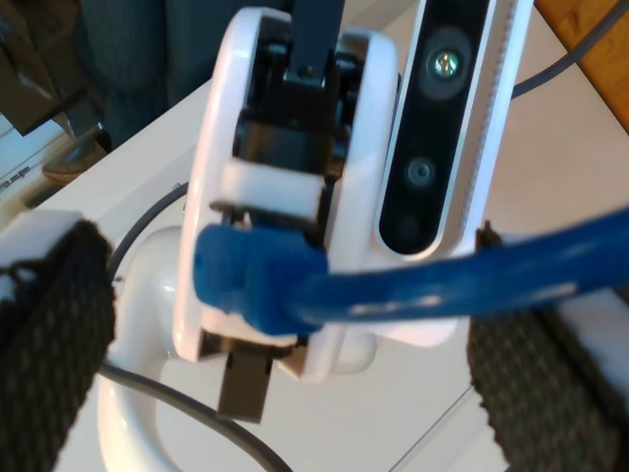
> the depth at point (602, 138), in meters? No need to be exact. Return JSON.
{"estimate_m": 1.86}
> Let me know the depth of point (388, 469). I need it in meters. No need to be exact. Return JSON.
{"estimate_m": 1.68}
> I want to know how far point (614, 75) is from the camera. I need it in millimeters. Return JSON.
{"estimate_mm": 1780}
